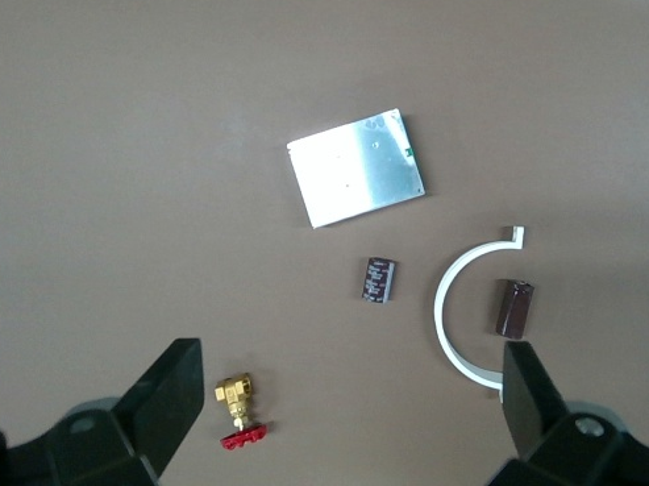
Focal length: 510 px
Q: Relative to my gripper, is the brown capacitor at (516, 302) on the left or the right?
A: right
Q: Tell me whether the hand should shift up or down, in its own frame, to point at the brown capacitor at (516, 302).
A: down
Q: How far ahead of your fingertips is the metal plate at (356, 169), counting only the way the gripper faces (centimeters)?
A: approximately 40.4 cm
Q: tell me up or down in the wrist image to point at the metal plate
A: up
